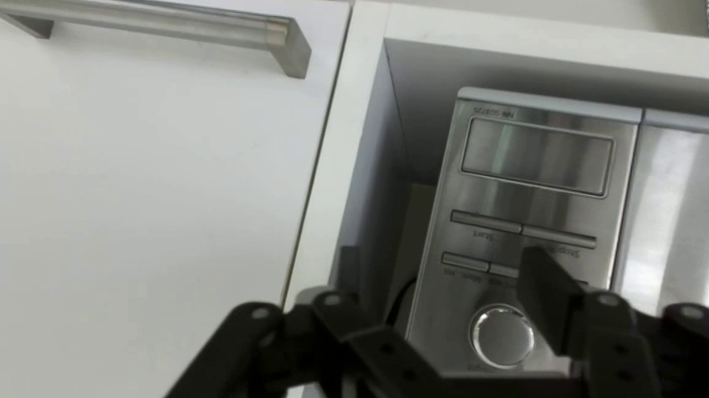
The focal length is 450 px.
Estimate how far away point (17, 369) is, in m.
0.240
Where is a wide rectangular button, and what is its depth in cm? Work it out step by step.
Pixel: (459, 217)
Endpoints: (451, 215), (521, 229)
Apparent span = sqrt((521 - 451)**2 + (229 - 215)**2) = 71 px
True span ~ 3.4 cm
Distance = focal length * true span / apparent span = 450 * 3.4 / 71 = 21.5 cm
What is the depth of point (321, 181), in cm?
22.6
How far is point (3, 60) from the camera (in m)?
0.262
